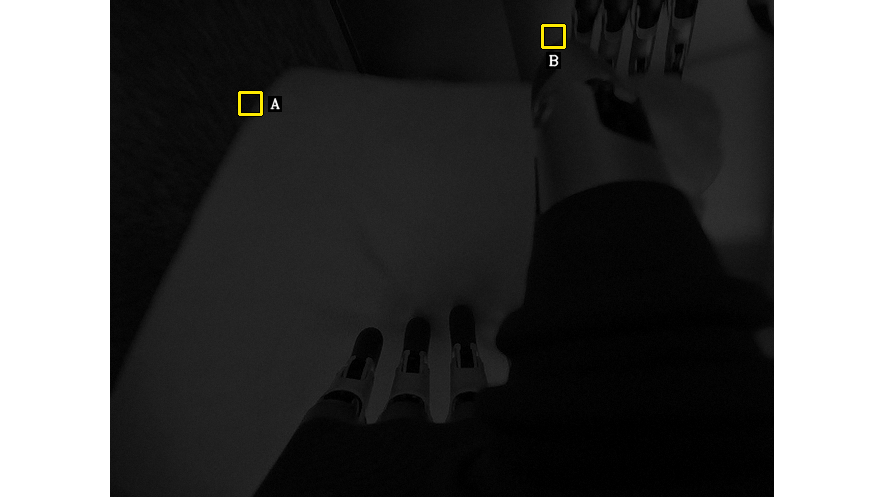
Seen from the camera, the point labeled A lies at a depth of 29.9 centimeters.
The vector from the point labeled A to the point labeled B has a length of 56.9 centimeters.
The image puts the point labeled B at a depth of 60.6 centimeters.
